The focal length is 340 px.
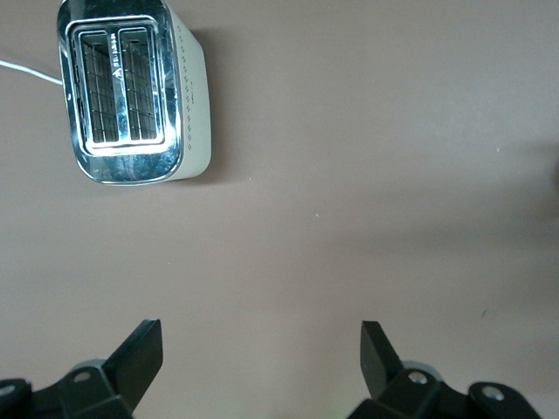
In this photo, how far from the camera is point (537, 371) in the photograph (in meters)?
0.61

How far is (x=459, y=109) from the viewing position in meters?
0.57

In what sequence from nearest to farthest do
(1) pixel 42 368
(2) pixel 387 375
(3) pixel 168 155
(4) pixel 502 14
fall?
1. (2) pixel 387 375
2. (3) pixel 168 155
3. (4) pixel 502 14
4. (1) pixel 42 368

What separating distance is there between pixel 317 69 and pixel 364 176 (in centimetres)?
20.1

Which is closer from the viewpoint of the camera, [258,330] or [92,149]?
[92,149]

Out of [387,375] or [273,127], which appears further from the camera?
[273,127]

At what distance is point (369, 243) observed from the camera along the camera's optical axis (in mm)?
604

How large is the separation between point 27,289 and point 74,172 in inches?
9.86

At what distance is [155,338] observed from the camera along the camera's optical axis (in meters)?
0.14

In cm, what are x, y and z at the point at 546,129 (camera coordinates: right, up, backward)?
(44.7, 14.2, -56.8)

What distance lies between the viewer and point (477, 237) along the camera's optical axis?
1.944 feet

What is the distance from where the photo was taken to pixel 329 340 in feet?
2.06

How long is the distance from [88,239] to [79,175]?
0.12m

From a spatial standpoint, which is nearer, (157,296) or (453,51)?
(453,51)

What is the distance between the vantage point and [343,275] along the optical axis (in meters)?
0.61

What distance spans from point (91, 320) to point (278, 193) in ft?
1.44

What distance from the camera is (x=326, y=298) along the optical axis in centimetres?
61.9

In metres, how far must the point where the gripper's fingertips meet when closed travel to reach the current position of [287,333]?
0.49

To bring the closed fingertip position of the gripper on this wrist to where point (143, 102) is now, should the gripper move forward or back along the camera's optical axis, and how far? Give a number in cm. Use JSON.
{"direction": "forward", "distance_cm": 29.6}

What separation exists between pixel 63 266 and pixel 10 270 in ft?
0.35

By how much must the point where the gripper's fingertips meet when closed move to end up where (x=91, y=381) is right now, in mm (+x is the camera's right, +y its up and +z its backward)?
(-48, 11, 61)

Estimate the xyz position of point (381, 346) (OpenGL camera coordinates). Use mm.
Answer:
(37, -50, -126)

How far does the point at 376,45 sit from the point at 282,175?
0.27m

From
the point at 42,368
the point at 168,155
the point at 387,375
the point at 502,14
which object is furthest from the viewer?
the point at 42,368

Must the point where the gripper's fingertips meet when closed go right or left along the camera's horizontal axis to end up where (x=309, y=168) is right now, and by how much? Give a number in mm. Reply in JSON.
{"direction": "right", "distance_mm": 58}

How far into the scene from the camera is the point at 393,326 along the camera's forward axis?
0.62 meters

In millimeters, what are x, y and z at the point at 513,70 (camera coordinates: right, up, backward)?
(386, 239, -561)
